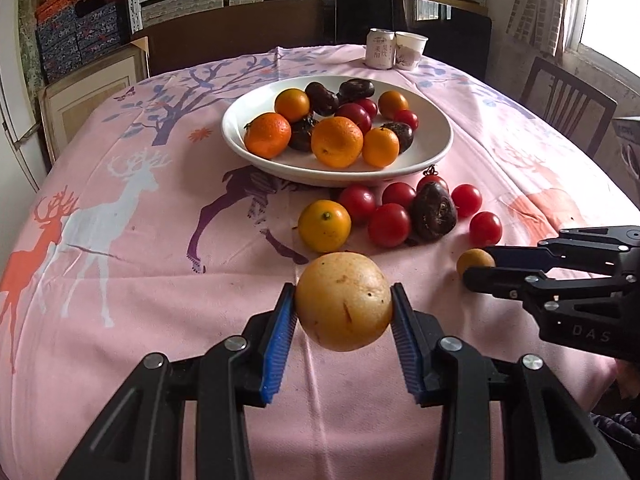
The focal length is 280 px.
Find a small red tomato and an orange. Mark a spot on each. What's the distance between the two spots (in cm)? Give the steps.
Small red tomato: pixel (390, 225), depth ≈ 19.3 cm
Orange: pixel (337, 139), depth ≈ 22.9 cm
Difference across the image ≈ 8.1 cm
Depth difference = 22.9 - 19.3 = 3.6 cm
Distance = √(difference across the image² + depth difference²) = √(8.1² + 3.6²) = 8.9 cm
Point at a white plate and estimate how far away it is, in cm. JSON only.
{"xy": [433, 137], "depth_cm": 29.5}
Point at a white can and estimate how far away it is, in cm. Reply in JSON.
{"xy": [380, 40], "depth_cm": 50.3}
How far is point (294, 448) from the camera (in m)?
0.10
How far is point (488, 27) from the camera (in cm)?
117.6
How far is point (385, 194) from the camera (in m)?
0.22
